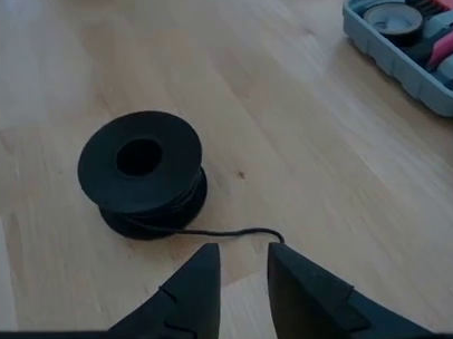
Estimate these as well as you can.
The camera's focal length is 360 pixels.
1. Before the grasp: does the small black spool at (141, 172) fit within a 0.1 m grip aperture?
Yes
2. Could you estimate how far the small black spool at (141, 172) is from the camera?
Roughly 0.199 m
